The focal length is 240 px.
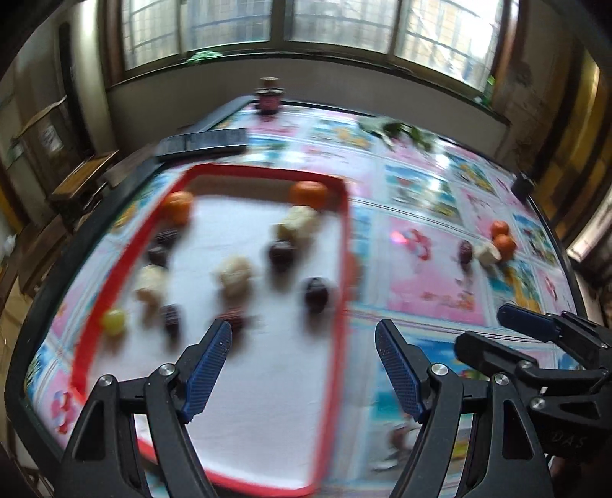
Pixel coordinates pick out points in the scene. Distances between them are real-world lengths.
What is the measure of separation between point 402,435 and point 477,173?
52.8cm

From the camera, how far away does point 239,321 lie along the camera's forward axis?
0.164 m

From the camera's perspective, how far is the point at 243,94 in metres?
1.044

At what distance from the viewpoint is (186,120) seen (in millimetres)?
1173

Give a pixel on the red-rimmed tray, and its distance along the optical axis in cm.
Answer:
(124, 265), 17.9 cm

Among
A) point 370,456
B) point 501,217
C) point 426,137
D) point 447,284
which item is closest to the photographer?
point 370,456

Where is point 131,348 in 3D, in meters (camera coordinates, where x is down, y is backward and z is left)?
(0.076, -0.150, 0.146)

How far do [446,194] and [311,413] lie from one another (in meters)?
0.360

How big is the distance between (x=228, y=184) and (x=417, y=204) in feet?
0.828

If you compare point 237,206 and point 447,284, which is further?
point 237,206

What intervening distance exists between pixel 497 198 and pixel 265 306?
484mm

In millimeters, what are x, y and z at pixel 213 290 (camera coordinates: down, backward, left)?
(27, -193, 78)

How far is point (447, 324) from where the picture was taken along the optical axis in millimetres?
189

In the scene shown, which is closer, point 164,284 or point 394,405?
point 394,405

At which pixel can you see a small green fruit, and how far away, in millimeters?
(114, 321), 147 millimeters

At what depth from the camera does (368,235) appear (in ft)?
0.817

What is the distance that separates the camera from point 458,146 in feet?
1.578

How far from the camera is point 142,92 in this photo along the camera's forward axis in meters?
0.995

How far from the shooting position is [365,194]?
0.295m
